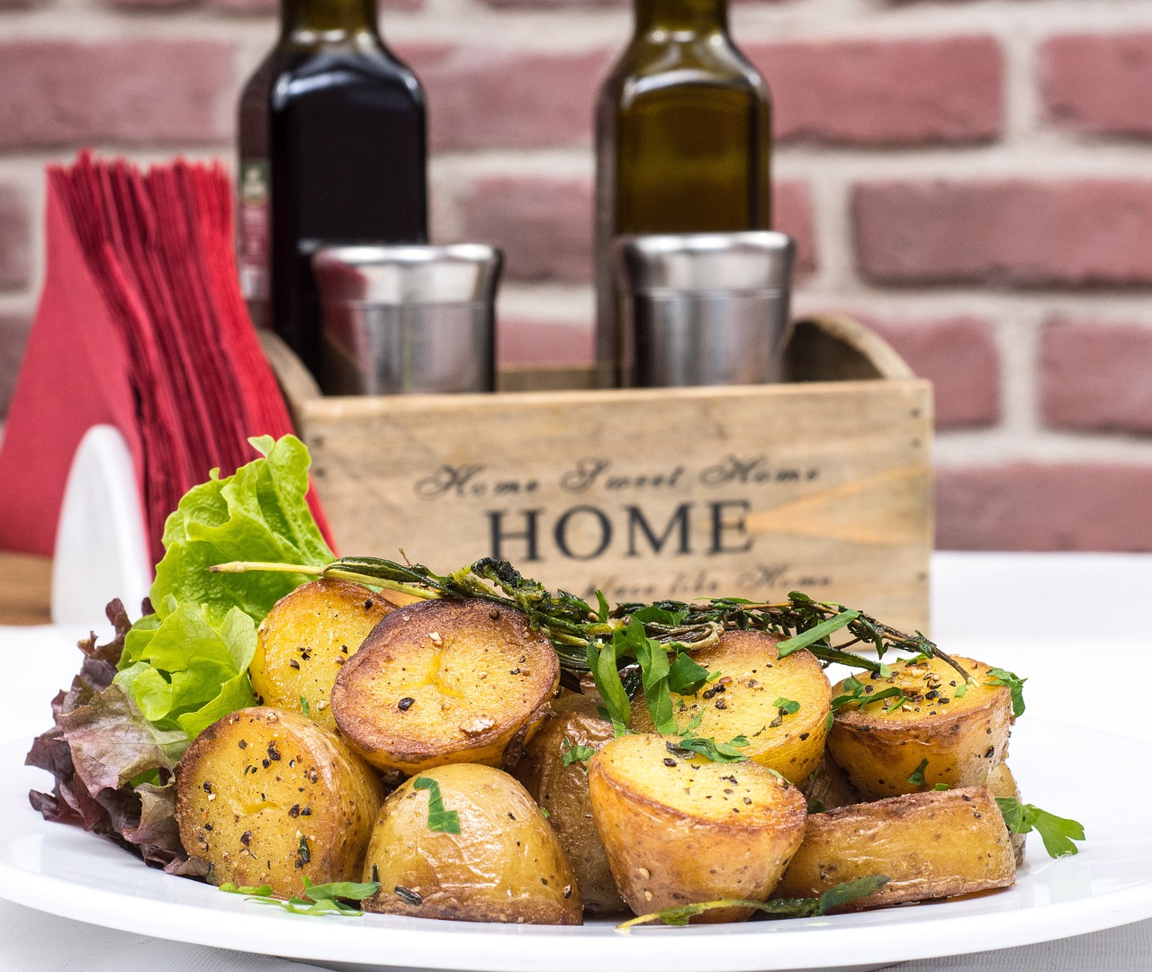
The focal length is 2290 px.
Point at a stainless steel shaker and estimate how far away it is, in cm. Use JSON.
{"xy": [407, 319], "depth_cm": 66.6}
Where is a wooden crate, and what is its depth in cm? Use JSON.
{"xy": [649, 478], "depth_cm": 67.2}
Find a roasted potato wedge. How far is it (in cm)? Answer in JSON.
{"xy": [907, 849], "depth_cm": 40.1}
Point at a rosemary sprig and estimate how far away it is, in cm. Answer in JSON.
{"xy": [604, 621], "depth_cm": 43.4}
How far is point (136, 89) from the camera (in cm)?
90.8
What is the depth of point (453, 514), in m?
0.657
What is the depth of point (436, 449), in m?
0.653
